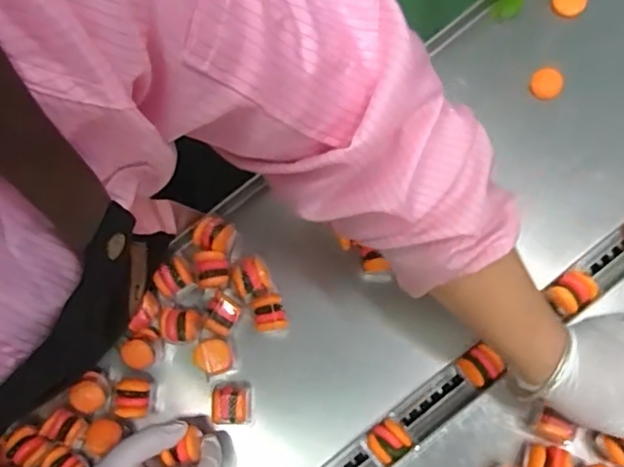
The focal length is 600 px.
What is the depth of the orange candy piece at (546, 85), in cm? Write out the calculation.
Opposite edges: (528, 84), (564, 84)
Actual span: about 3.2 cm
Span in the image = 564 - 528 = 36 px
Depth = focal length * actual span / span in the image = 600 * 3.2 / 36 = 53.3 cm
